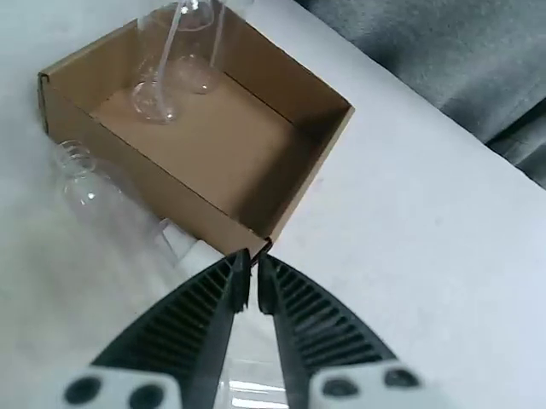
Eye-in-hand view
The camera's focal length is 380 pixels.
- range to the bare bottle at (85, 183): 9.4 in.
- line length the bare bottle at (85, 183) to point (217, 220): 3.4 in.
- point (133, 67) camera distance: 11.5 in.
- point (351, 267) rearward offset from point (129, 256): 3.2 in.
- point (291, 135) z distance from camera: 13.8 in.
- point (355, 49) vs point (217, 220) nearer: Point (217, 220).
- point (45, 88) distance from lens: 8.7 in.
